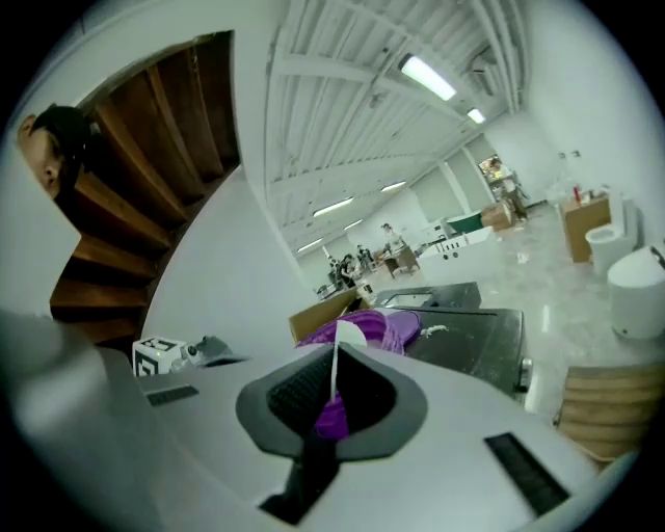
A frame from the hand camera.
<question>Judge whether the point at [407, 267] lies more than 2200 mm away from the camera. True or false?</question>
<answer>true</answer>
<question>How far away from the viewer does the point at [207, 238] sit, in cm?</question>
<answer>Around 115.8 cm.</answer>
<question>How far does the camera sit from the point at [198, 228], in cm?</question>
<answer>The point at [198, 228] sits about 112.6 cm away.</answer>
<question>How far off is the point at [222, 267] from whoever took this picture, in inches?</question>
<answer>Maybe 47.2 in.</answer>
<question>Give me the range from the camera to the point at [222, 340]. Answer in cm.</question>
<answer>About 108.8 cm from the camera.</answer>
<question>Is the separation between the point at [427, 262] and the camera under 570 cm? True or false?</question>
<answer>true</answer>
